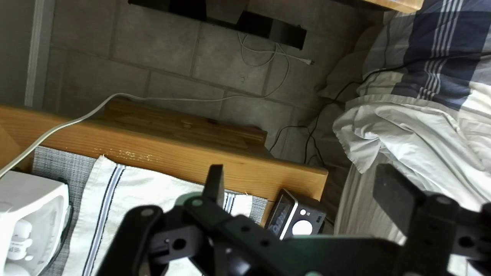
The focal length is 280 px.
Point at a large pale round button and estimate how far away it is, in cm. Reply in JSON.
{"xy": [302, 226], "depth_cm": 53.8}
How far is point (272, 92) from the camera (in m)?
1.208
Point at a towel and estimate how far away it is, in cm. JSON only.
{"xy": [123, 187], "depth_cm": 54.2}
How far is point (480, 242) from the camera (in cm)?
11.1
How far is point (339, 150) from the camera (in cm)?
104.8
